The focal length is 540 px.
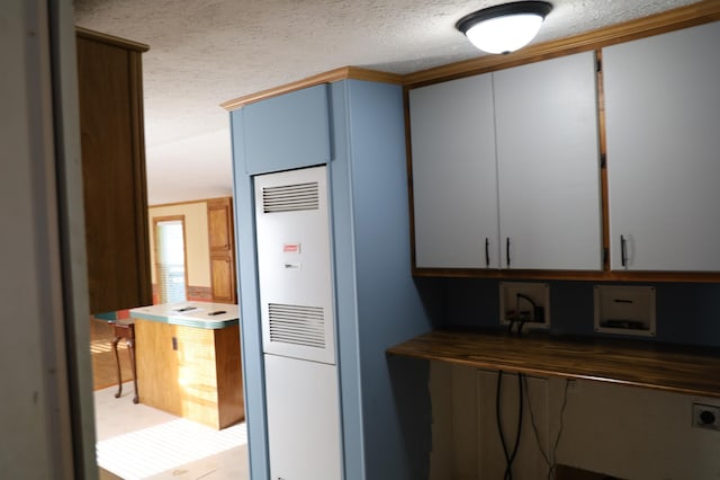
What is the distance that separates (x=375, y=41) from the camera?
203 centimetres

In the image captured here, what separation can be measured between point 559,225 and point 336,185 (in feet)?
3.15

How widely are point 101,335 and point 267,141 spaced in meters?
5.36

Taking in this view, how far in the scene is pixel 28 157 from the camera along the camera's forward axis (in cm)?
79

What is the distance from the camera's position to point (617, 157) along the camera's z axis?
203cm

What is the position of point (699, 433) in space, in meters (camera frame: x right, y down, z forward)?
(1.40, 0.80, 2.22)

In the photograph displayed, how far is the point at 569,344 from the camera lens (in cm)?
235

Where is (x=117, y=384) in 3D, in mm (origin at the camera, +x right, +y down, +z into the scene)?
(-2566, 1530, 5707)

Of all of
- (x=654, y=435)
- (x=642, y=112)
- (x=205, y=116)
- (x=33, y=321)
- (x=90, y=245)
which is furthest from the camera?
(x=205, y=116)

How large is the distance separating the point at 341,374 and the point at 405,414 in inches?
16.3

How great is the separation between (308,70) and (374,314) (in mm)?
1125

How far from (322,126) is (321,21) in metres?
0.67

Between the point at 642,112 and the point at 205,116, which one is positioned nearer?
the point at 642,112

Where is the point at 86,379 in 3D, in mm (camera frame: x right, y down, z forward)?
(-436, 221, 858)

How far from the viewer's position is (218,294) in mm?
6824

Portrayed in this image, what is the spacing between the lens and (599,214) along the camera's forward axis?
6.83ft

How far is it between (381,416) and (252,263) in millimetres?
1007

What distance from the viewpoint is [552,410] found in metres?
2.60

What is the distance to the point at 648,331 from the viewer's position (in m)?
2.29

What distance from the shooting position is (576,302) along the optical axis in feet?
8.14

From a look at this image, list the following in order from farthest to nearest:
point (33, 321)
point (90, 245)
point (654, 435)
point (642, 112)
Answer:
point (654, 435)
point (642, 112)
point (90, 245)
point (33, 321)

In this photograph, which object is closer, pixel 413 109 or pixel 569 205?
pixel 569 205
